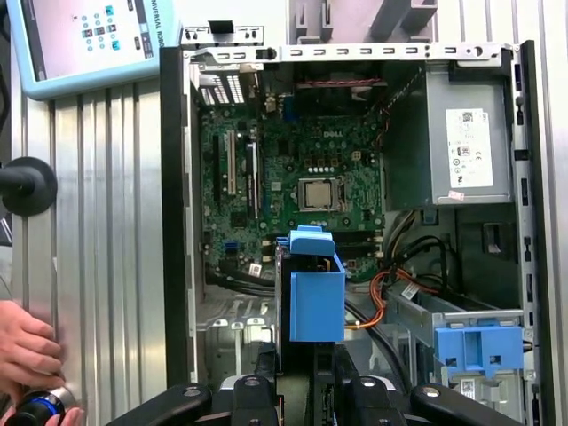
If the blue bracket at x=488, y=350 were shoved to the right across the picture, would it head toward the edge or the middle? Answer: the edge
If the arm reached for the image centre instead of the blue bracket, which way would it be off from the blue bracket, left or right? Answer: left
